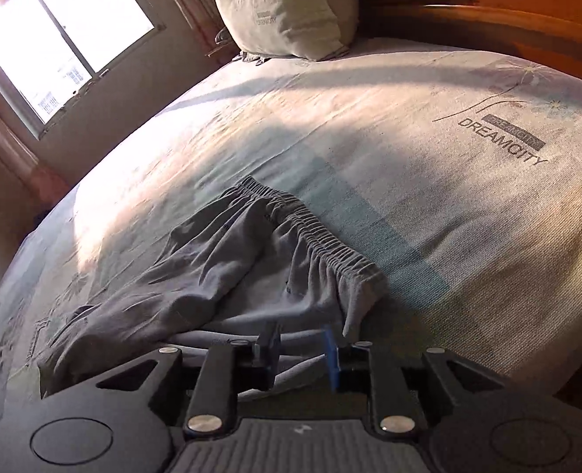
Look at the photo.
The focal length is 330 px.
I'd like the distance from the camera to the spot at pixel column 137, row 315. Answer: 26.1 centimetres
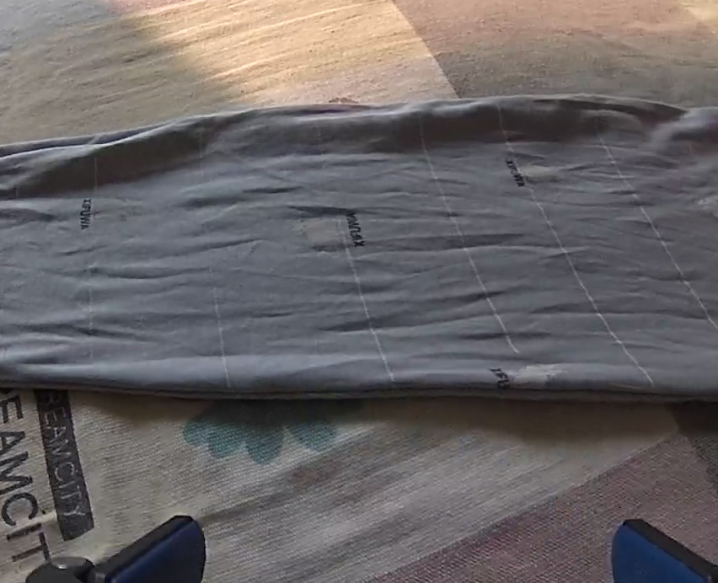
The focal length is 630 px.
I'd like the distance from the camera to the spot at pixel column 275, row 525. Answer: 19.3 centimetres
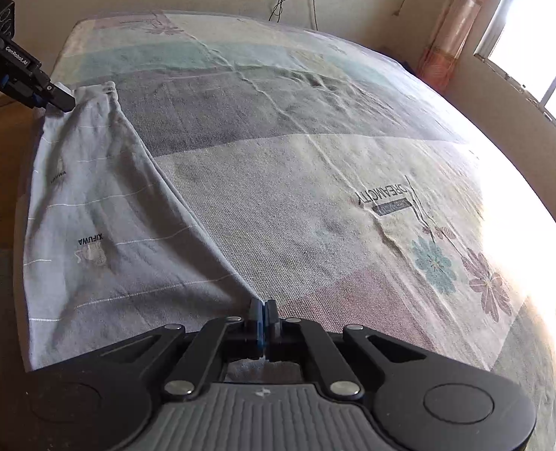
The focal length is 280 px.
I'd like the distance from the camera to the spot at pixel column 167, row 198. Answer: 20.1 centimetres
